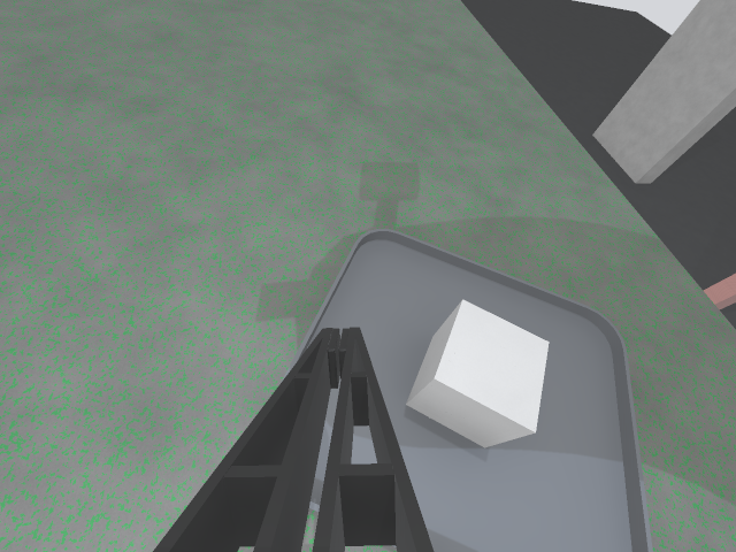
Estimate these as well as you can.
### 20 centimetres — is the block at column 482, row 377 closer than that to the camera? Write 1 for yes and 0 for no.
1

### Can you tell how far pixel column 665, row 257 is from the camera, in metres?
0.313 metres.

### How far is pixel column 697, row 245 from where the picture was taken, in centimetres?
167.4 centimetres.

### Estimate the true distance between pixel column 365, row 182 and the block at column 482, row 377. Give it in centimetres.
20.3 centimetres.

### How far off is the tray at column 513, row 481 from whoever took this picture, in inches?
7.0 inches.

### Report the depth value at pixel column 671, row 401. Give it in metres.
0.226 metres.

